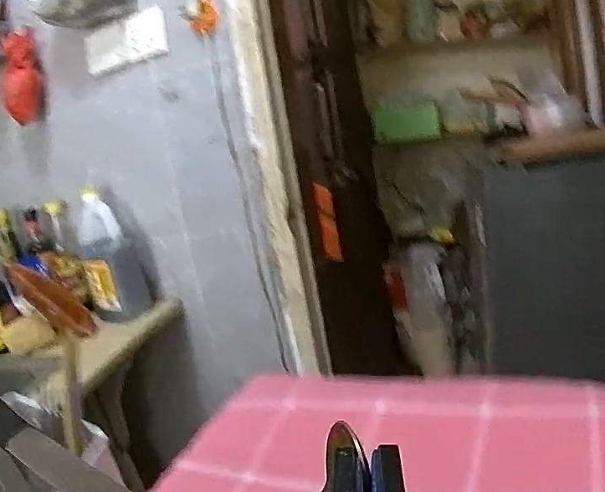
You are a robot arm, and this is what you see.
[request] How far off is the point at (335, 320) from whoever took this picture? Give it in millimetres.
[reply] Somewhere near 1057 millimetres.
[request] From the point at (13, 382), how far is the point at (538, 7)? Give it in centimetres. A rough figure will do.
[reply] They're about 208 centimetres apart.
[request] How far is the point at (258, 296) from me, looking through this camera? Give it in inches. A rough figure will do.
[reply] It's 36 inches away.
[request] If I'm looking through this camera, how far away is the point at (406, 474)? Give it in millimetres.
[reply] The camera is 393 millimetres from the point at (406, 474).
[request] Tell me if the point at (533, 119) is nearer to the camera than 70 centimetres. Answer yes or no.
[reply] No
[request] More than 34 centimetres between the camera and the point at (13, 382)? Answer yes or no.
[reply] Yes
